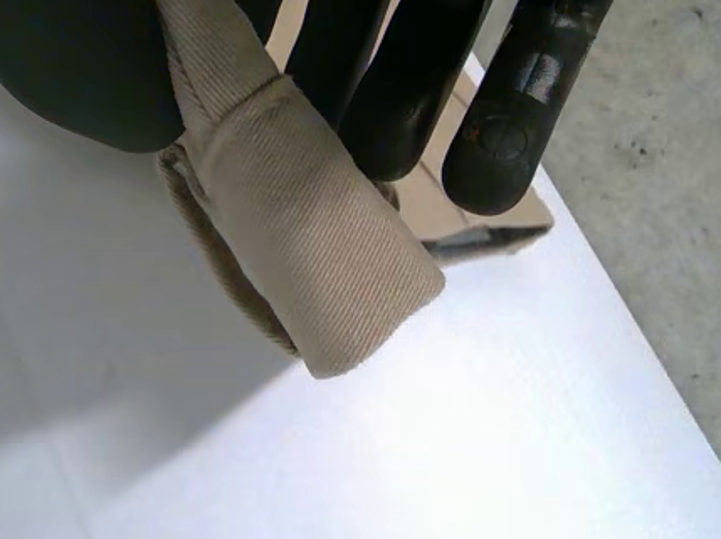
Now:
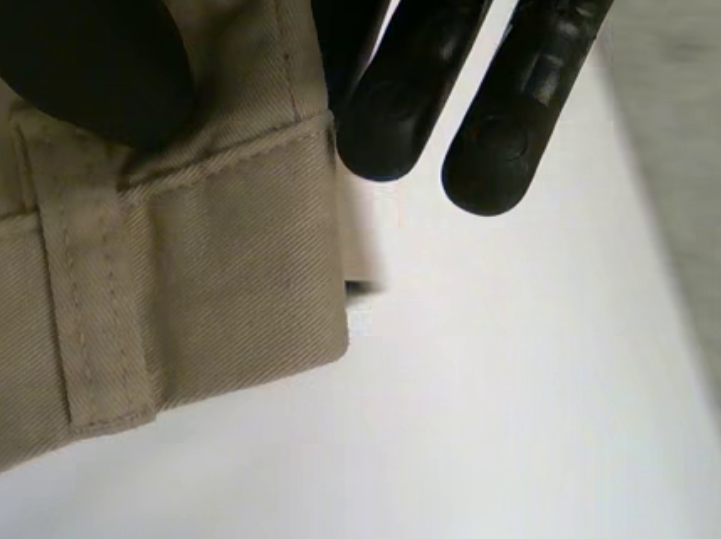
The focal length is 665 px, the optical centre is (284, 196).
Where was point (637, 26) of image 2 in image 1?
[582, 138]
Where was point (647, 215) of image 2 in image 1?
[642, 337]
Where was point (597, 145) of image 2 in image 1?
[571, 268]
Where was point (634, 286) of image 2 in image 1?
[650, 423]
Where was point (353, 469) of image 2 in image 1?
out of view
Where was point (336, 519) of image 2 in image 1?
out of view
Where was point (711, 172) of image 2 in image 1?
[697, 279]
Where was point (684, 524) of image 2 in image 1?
out of view
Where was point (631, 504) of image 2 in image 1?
out of view
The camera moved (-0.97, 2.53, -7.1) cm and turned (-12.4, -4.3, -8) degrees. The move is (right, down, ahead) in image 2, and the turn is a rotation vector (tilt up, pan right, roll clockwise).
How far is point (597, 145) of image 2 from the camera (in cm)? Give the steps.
Match in image 1: (571, 268)
Lens distortion: small
Corrected for the turn = (571, 268) rotated by (12.4, 4.3, 8) degrees = (627, 168)
Parallax in x = 627 − 597 = 30 px
Pixels from centre = 627 − 284 = 343 px
Depth = (focal length × move right − pixels from centre × move ahead) ÷ parallax = (665 × (-0.97) − 343 × (-7.1)) ÷ 30 = (-645.05 − (-2435.3)) ÷ 30 = 1790.25 ÷ 30 = 59.7 cm
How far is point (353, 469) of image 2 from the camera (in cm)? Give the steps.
Match in image 1: out of view, so can't triangulate
Depth ≈ 26.5 cm
